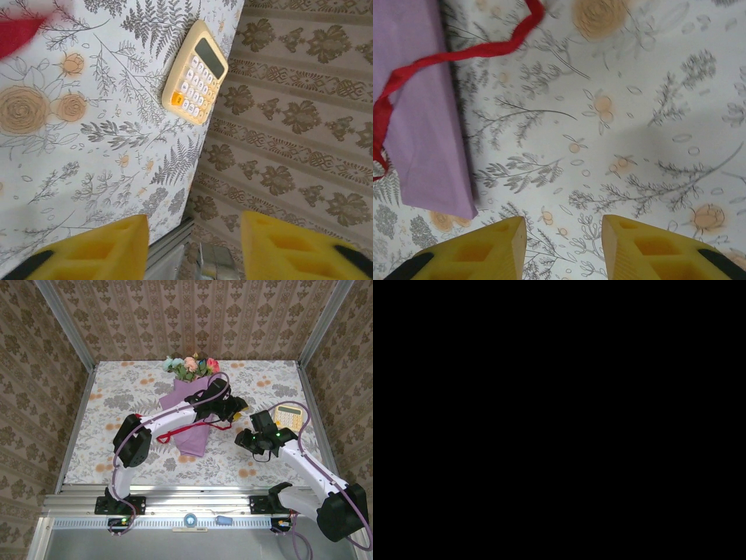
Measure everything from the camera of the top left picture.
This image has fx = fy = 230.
How far do I need to slide sideways to line up with the cream calculator located at (195, 73) in centimetres? Relative to the jaws, the side-to-side position of the cream calculator located at (195, 73) is 0.7 centimetres right.
Work out how far the cream calculator located at (195, 73) is from the camera's viewpoint. In centimetres, please. Judging by eye, the cream calculator located at (195, 73) is 32.4 centimetres from the camera.
